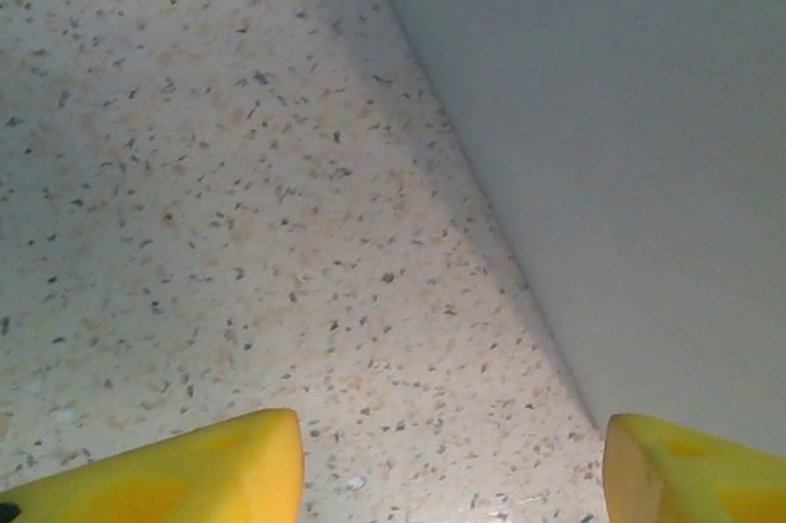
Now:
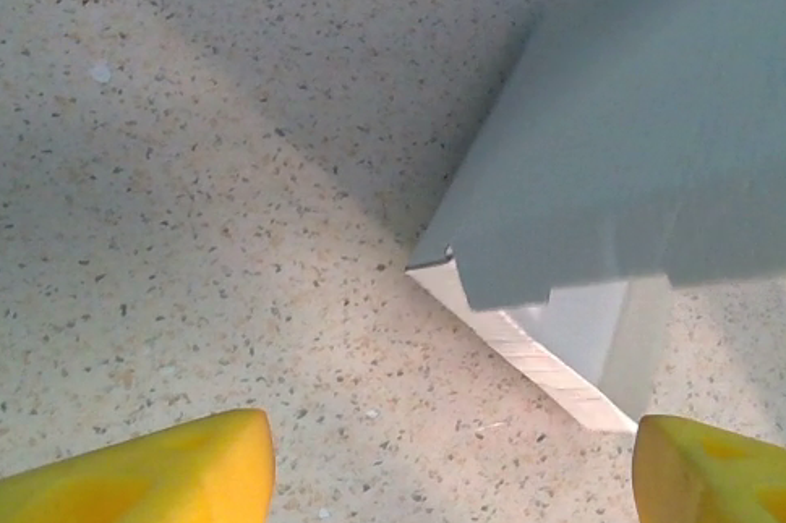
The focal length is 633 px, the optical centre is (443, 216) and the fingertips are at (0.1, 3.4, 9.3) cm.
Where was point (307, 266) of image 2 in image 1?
[282, 272]
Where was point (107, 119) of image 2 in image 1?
[4, 45]
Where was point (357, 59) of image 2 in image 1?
out of view
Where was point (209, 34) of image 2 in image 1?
out of view
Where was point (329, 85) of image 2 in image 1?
[340, 14]
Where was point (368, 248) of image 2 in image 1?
[373, 250]
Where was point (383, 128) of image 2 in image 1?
[410, 80]
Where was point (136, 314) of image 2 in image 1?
[23, 333]
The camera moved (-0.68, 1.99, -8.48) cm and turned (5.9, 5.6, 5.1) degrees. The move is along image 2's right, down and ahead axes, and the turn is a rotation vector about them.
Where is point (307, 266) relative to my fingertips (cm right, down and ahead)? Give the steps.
Same point in image 1: (282, 272)
Lens distortion: small
Without the rotation = (282, 272) rotated by (-5.9, -5.6, -5.1) degrees = (220, 359)
Disparity in y = 359 - 266 = 93 px
Pixels from centre = 359 - 216 = 143 px
Depth = (focal length × move down - pixels from centre × move ahead) / disparity = (633 × 1.99 - 143 × (-8.48)) / 93 = (1259.67 - (-1212.64)) / 93 = 2472.31 / 93 = 26.6 cm
Right of the camera = (x - centre x) × depth / focal length = (307 - 443) × 26.6 / 633 = -5.7 cm
Down from the camera = (y - centre y) × depth / focal length = (266 - 216) × 26.6 / 633 = 2.1 cm
From the fingertips = (right, down, depth) - fingertips = (-5.7, 2.1, 26.6) - (0.1, 3.4, 9.3) = (-5.8, -1.3, 17.3) cm
Between the fingers? no
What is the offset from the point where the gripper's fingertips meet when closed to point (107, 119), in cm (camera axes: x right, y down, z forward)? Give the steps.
Same point in image 1: (4, 45)
Lens distortion: small
Without the rotation = (4, 45) rotated by (-5.9, -5.6, -5.1) degrees = (-96, 147)
Disparity in x = -96 - 107 = -203 px
Pixels from centre = -96 - 443 = -539 px
Depth = (focal length × move right - pixels from centre × move ahead) / disparity = (633 × (-0.68) - (-539) × (-8.48)) / (-203) = (-430.44 - 4570.72) / (-203) = -5001.16 / (-203) = 24.6 cm
Right of the camera = (x - centre x) × depth / focal length = (107 - 443) × 24.6 / 633 = -13.1 cm
Down from the camera = (y - centre y) × depth / focal length = (119 - 216) × 24.6 / 633 = -3.8 cm
From the fingertips = (right, down, depth) - fingertips = (-13.1, -3.8, 24.6) - (0.1, 3.4, 9.3) = (-13.2, -7.2, 15.3) cm
Between the fingers? no
